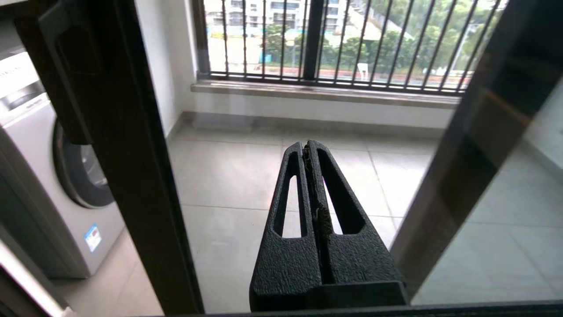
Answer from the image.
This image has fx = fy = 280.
what is distance of point (188, 12) to the camera
In meters, please. 1.65 m
How far is point (230, 115) from me, looking through this camera? In meters, please. 1.96 m
Tell me which of point (485, 215) and point (78, 258) is more distant from the lens. point (485, 215)
Determine the additional camera distance of point (366, 82) over point (31, 277). In meters, please. 1.13 m
how far away is point (283, 50) from the camera in this shot
In meters, please. 1.83 m
